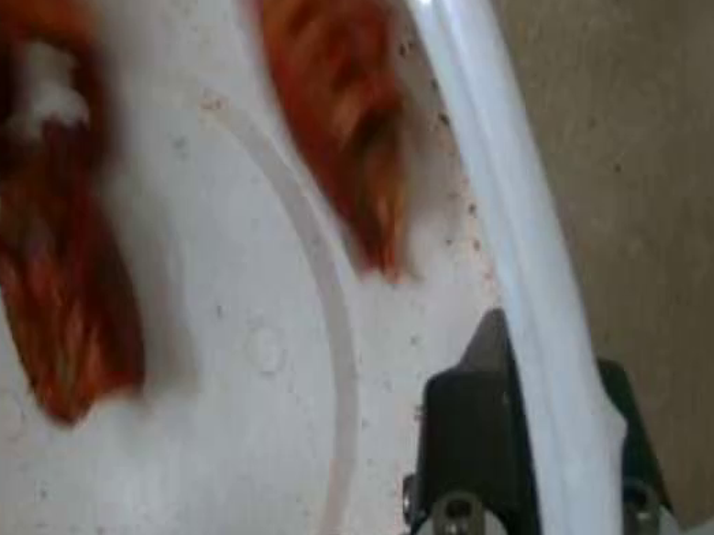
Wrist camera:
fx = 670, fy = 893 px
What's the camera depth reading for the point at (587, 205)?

702 millimetres.

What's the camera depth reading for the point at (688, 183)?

654 millimetres.

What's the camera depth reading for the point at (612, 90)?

672 millimetres.

